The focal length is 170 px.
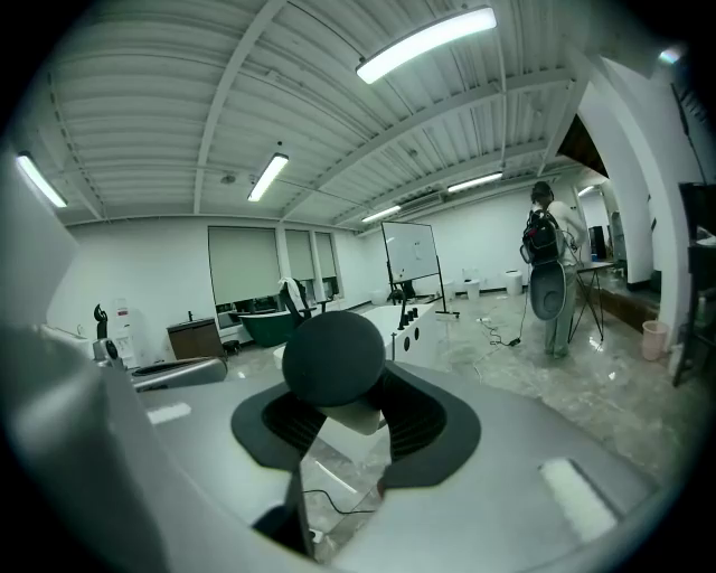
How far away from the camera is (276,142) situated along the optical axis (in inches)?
68.41

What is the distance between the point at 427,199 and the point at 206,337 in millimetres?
5635

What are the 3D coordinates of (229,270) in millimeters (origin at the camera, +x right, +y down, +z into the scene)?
(-2736, -220, 3145)

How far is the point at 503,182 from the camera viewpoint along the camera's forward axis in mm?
3095

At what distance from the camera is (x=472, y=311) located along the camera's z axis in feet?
9.516

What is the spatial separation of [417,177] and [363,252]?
3.224 metres

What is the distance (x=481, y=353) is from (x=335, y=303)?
408.0 cm

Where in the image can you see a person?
(568,229)

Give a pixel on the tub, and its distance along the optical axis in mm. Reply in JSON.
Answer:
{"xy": [416, 321], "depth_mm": 1370}

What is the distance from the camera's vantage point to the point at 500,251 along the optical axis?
11.862 ft

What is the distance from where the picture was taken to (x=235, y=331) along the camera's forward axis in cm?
296.5

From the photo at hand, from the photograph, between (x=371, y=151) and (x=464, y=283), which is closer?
(x=371, y=151)

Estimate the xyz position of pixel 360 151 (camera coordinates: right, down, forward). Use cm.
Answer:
(5.0, -191.7, 217.1)

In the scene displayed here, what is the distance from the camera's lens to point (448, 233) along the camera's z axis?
14.574 feet

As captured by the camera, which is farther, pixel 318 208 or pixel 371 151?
pixel 318 208

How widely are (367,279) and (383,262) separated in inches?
33.49

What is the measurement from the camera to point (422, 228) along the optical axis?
9.153 ft

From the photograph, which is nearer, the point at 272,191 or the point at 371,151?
the point at 371,151

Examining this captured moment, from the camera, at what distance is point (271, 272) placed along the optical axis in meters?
3.859
